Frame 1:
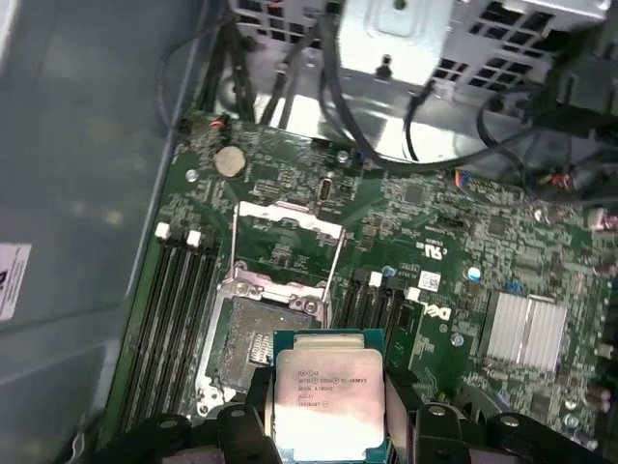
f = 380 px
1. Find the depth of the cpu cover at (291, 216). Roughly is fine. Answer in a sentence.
From where the picture was taken, the cpu cover at (291, 216) is about 25 centimeters away.
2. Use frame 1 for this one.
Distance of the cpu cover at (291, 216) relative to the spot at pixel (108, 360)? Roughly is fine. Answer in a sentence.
A straight line from the spot at pixel (108, 360) to the cpu cover at (291, 216) would be 15 centimeters long.
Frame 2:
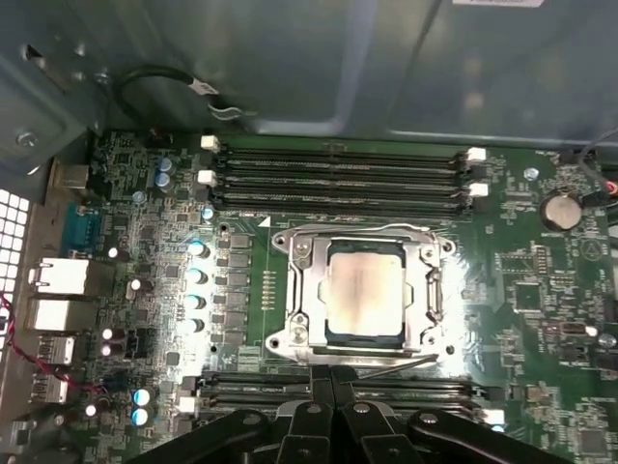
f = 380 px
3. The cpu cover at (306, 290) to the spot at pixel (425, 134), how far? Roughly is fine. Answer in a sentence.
The distance of the cpu cover at (306, 290) from the spot at pixel (425, 134) is about 11 centimeters.
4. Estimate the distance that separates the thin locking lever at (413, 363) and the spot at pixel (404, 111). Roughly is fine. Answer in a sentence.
A straight line from the thin locking lever at (413, 363) to the spot at pixel (404, 111) would be 13 centimeters long.
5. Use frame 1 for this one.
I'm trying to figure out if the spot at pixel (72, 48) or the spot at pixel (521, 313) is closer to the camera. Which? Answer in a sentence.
Between the spot at pixel (72, 48) and the spot at pixel (521, 313), the one that comes first in depth is the spot at pixel (72, 48).
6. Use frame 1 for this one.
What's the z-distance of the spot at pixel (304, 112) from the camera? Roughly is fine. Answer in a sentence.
Measured from the camera, the spot at pixel (304, 112) is 27 centimeters away.
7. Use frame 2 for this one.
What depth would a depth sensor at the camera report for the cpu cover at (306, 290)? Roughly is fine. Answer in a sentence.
The camera depth at the cpu cover at (306, 290) is 21 centimeters.
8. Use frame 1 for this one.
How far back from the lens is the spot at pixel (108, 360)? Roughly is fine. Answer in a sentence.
The spot at pixel (108, 360) lies at roughly 25 centimeters from the camera.
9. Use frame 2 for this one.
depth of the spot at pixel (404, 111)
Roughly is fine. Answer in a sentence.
The distance from the camera to the spot at pixel (404, 111) comes out to 20 centimeters.
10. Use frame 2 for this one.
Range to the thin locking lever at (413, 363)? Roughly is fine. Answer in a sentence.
Along the camera's viewing axis, the thin locking lever at (413, 363) is 20 centimeters out.
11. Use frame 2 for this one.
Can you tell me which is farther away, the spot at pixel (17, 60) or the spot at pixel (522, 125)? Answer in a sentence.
Between the spot at pixel (17, 60) and the spot at pixel (522, 125), the object deeper in the scene is the spot at pixel (522, 125).
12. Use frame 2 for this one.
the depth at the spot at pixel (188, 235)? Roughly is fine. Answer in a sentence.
The distance from the camera to the spot at pixel (188, 235) is 21 centimeters.
